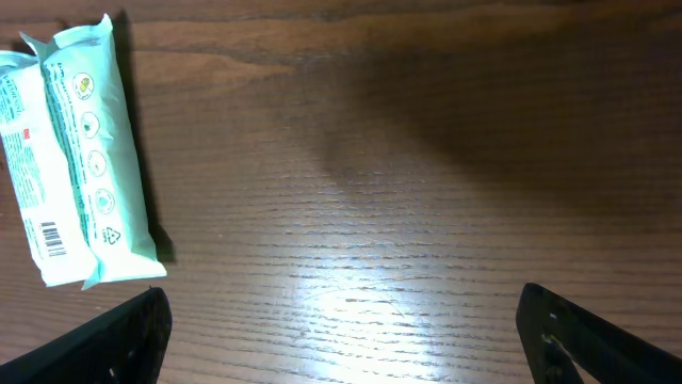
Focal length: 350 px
Input: Straight-line distance, gripper fingertips to the pale green packet @ [83, 95]? I need it in centimetres.
Output: Approximately 16cm.
